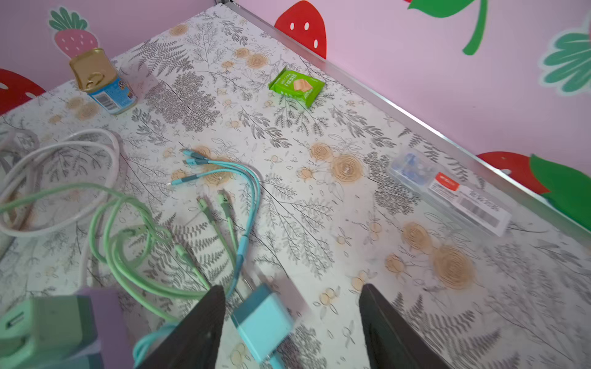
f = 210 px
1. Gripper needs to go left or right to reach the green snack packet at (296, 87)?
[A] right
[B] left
[A]
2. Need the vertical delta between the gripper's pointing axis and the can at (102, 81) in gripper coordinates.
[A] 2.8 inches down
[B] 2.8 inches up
[B]
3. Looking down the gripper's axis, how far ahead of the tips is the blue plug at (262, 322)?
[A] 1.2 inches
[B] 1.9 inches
[B]
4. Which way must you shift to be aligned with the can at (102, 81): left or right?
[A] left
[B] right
[A]
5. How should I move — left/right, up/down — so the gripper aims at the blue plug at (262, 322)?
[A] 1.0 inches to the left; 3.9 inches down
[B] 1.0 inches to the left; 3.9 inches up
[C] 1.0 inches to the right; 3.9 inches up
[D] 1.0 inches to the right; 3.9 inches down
[A]
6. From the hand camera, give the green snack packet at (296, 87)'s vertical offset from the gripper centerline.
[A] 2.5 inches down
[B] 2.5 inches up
[B]
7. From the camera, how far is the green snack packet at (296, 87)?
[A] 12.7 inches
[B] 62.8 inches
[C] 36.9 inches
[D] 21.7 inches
[A]
